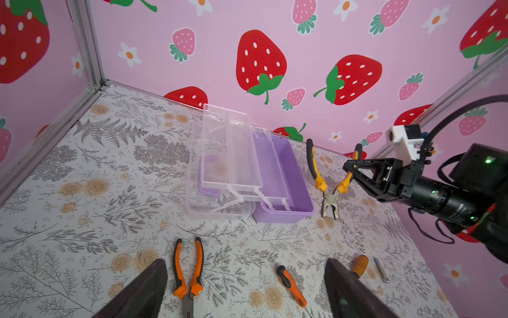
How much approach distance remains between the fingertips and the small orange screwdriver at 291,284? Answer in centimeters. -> About 17.1cm, forward only.
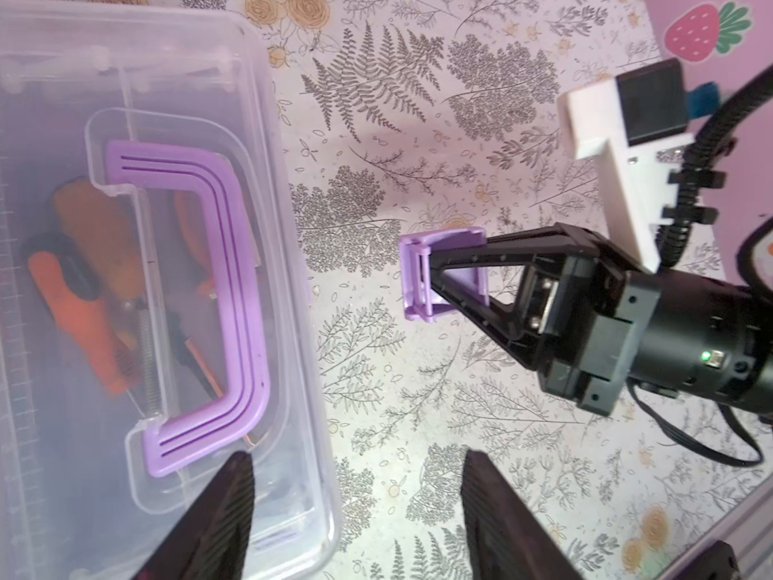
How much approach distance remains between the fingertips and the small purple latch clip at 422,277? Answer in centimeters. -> About 13.6cm, forward only.
